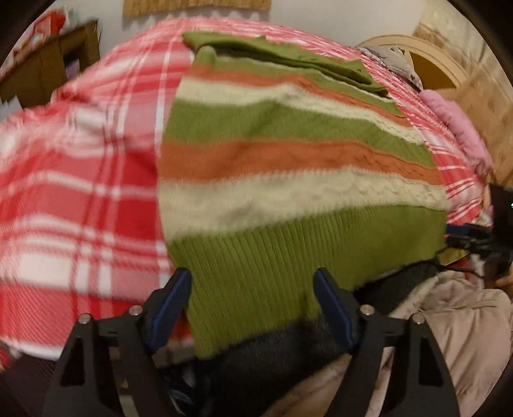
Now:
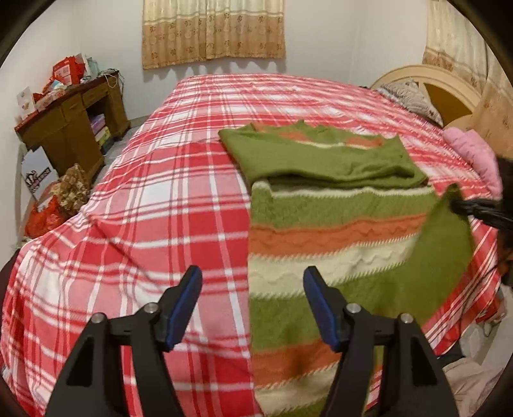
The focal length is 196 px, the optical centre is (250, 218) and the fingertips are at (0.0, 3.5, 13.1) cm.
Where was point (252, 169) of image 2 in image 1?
[201, 42]
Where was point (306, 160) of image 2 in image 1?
[256, 42]
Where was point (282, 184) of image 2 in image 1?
[227, 53]
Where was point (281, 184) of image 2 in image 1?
[226, 53]
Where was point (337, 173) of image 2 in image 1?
[284, 53]
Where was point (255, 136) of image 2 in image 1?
[211, 34]
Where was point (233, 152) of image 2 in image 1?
[190, 41]
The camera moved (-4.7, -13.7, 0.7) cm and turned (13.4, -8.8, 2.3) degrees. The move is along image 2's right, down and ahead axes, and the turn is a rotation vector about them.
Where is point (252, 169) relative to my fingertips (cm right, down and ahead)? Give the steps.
In image 1: (201, 42)
Lens distortion: too large to triangulate
Depth: about 24.1 cm
Right of the camera = (x - centre x) * depth / focal length = (252 - 250) * 24.1 / 196 = 0.2 cm
Down from the camera = (y - centre y) * depth / focal length = (169 - 218) * 24.1 / 196 = -6.0 cm
Offset = (right, down, depth) - fingertips = (0.2, -6.0, 24.1) - (0.0, 3.5, 13.1) = (0.2, -9.5, 11.0) cm
If I closed now, would that point be between the fingertips? no
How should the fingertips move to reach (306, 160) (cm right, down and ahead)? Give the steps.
In image 1: (256, 42)
Lens distortion: too large to triangulate
Depth: about 26.7 cm
Right of the camera: about 8.2 cm
Down from the camera: about -8.5 cm
Offset = (right, down, depth) - fingertips = (8.2, -8.5, 26.7) - (0.0, 3.5, 13.1) = (8.2, -12.0, 13.6) cm
If I closed now, would that point be between the fingertips? no
